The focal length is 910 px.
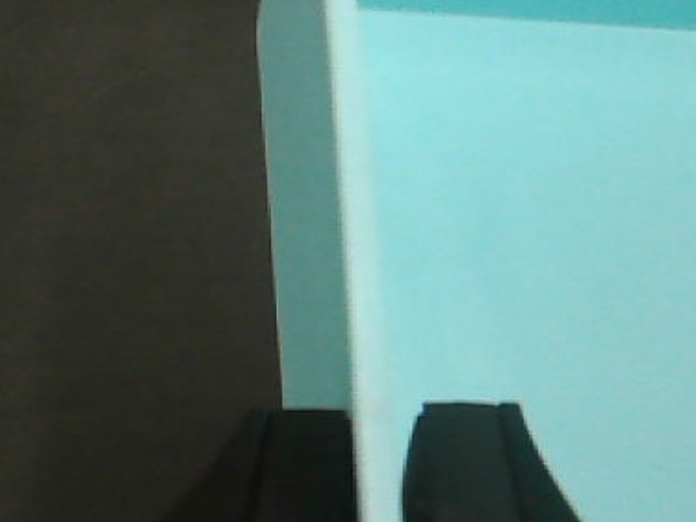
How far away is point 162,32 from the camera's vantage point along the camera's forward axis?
74.2 centimetres

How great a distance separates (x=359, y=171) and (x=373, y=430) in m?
0.037

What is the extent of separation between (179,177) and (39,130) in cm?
10.8

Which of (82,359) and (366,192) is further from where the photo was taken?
(82,359)

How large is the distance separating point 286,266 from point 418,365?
4.3 cm

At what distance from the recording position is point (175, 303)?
58.7cm

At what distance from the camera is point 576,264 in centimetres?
22.9

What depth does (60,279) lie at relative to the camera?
1.921ft

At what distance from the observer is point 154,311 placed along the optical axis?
0.582 metres

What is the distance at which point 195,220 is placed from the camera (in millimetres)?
633

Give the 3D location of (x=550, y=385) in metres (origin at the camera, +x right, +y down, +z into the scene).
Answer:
(0.049, 0.030, 0.221)

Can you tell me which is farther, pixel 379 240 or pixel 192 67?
pixel 192 67

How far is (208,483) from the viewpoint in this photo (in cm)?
9.4

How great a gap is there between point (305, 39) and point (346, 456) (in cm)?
8.6

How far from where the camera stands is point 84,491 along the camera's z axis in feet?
1.662

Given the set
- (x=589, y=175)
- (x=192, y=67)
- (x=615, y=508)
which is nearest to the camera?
(x=615, y=508)

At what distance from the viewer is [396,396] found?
222mm

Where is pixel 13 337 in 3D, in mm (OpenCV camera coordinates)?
(-199, 45, 556)

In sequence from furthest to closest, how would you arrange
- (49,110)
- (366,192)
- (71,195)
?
(49,110) > (71,195) > (366,192)

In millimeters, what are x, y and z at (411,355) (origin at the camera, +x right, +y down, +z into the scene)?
(15, 23, 224)

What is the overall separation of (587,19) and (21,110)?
20.55 inches

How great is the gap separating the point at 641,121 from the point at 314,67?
129 mm

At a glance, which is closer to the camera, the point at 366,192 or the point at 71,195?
the point at 366,192
